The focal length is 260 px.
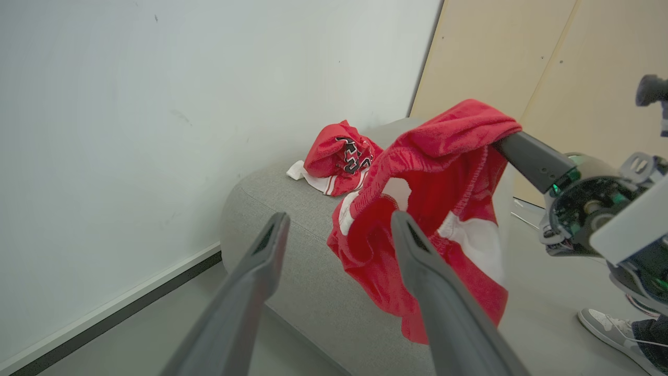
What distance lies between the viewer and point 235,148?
0.652 m

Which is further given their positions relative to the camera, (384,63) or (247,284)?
(384,63)

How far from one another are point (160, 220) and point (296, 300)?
0.358m

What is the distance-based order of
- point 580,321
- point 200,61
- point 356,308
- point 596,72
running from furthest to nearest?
point 596,72
point 580,321
point 200,61
point 356,308

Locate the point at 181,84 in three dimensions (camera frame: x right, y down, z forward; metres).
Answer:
(-0.297, -0.221, 0.483)

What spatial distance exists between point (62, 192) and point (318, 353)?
58.1 centimetres

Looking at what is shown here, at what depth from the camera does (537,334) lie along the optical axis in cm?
73.3

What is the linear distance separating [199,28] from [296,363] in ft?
2.357

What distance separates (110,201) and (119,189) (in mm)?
27

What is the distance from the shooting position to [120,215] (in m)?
0.486

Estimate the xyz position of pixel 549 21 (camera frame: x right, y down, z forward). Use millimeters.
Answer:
(821, -681, 928)

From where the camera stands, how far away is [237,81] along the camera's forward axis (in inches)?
22.75

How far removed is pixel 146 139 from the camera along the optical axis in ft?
1.545

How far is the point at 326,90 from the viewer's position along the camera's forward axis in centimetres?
86.4

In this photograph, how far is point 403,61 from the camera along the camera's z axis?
1276mm

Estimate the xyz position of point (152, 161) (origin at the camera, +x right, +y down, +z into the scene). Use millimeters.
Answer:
(-362, -74, 497)

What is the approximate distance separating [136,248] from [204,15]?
495 mm

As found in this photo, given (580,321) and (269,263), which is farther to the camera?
(580,321)

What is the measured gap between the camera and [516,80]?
105.9 cm

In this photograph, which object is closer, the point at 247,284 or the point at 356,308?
the point at 247,284

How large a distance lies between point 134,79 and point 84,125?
10.8 cm

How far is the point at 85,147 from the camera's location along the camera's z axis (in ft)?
1.303

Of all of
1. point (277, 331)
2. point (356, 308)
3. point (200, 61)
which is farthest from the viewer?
point (277, 331)
